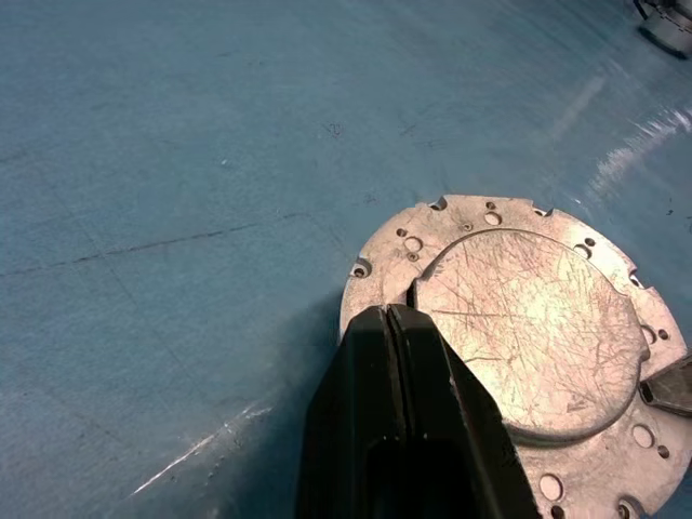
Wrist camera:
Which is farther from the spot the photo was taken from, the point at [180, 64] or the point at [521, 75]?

point at [521, 75]

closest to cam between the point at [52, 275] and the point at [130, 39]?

point at [52, 275]

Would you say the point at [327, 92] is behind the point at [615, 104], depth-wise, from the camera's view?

no

